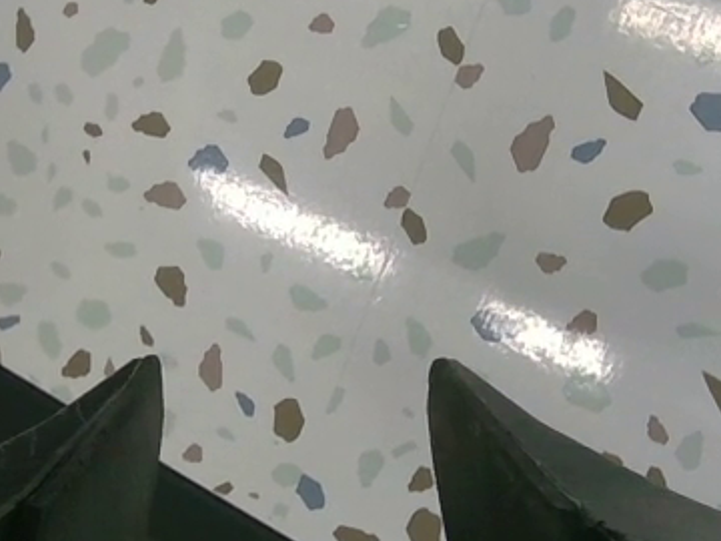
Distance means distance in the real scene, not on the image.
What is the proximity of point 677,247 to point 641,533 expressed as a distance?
0.218 meters

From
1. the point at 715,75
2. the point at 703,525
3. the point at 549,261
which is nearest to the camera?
the point at 703,525

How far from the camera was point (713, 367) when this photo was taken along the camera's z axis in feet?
0.888

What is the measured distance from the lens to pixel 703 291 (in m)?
0.269

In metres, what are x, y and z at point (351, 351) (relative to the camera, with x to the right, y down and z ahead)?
(-0.004, 0.032, 0.315)

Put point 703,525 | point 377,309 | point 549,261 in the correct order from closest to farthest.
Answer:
point 703,525 < point 549,261 < point 377,309

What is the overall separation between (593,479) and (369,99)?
0.229 m

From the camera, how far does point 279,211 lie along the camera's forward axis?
0.318m

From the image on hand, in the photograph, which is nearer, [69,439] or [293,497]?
[69,439]

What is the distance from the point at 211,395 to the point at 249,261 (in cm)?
6.3

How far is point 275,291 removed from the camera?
0.323 m

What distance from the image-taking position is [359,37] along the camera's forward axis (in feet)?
0.978

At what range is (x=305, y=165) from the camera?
31.2 centimetres

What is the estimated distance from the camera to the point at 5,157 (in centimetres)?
36.3

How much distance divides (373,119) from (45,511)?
240 mm

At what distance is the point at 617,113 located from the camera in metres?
0.271

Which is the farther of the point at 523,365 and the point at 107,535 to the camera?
the point at 523,365

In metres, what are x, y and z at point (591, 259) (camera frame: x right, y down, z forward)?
(0.080, -0.004, 0.280)

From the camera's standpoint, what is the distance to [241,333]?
0.331m

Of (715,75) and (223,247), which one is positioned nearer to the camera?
(715,75)

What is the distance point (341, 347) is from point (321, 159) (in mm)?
75

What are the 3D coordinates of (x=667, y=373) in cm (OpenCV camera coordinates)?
(10.4, 3.5, 27.6)

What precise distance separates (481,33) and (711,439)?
160 millimetres
